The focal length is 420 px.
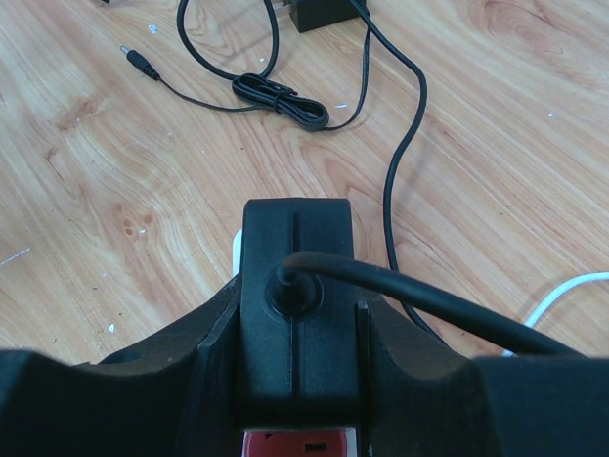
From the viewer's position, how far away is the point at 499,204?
225 mm

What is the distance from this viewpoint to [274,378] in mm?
98

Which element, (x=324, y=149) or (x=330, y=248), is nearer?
(x=330, y=248)

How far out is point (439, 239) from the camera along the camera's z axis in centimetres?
22.0

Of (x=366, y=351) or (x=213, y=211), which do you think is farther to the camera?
(x=213, y=211)

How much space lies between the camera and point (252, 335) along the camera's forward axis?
102mm

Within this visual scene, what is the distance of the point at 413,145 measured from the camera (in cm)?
24.3

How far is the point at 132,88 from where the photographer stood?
10.59 inches

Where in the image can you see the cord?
[427,300]

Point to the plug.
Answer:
(298, 244)

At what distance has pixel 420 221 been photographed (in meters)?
0.224

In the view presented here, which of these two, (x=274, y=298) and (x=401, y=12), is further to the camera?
(x=401, y=12)

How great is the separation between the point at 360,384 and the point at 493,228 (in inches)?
6.11

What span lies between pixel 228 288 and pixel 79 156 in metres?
0.178

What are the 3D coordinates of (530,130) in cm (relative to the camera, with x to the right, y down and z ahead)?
(13.4, -5.8, 24.4)

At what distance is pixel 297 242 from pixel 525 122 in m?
0.201

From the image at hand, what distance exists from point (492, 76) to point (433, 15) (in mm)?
65

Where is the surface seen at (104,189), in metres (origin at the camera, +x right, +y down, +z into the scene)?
(-0.112, -0.022, 0.238)

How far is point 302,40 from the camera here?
28.3cm
